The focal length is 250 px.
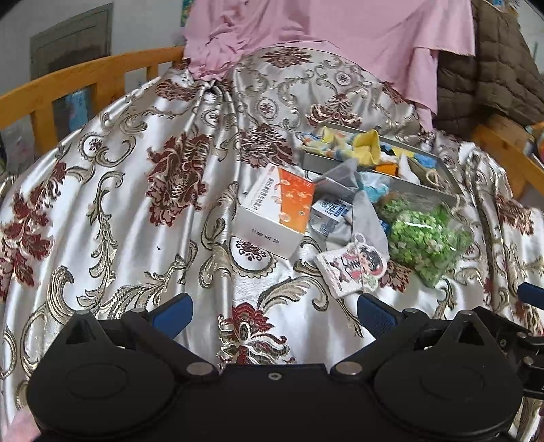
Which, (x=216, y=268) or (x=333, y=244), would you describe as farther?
(x=333, y=244)

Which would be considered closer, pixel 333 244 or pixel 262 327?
pixel 262 327

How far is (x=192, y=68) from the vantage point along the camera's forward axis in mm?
685

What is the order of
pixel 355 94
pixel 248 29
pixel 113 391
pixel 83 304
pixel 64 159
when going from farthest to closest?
pixel 248 29 → pixel 355 94 → pixel 64 159 → pixel 83 304 → pixel 113 391

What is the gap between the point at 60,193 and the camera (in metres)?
0.215

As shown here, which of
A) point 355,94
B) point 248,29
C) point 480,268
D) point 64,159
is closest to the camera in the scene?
point 64,159

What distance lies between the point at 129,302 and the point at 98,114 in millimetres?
356

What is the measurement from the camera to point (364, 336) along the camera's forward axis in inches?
9.05

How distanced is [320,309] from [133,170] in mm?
268

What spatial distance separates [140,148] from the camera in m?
0.298

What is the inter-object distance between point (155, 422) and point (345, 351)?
0.201 meters

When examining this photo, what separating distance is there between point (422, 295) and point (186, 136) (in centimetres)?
39.8

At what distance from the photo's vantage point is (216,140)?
0.400 m

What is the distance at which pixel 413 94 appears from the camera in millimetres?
694

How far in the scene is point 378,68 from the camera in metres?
0.861

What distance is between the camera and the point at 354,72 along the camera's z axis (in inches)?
26.46

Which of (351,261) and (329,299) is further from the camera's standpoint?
(351,261)

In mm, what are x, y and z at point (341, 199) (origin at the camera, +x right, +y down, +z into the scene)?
(96, -52, 356)

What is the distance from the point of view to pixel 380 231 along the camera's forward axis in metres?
0.322

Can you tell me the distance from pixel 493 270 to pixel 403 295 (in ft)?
0.649

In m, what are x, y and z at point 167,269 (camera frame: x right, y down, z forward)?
(-0.100, 0.031, 0.220)

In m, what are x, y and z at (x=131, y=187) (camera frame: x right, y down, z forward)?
(-0.168, -0.057, 0.260)

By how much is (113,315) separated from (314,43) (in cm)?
98.0
